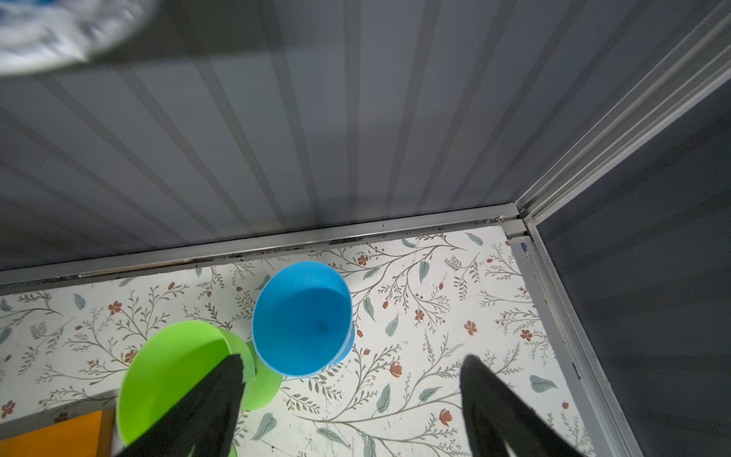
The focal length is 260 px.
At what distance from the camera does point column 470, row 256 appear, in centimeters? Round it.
40 centimeters
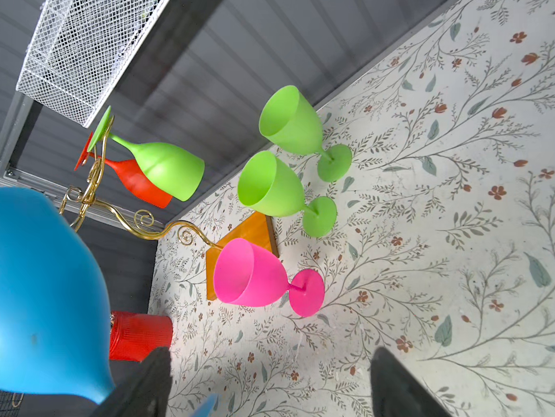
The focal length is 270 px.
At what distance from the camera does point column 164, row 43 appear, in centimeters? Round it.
51 centimeters
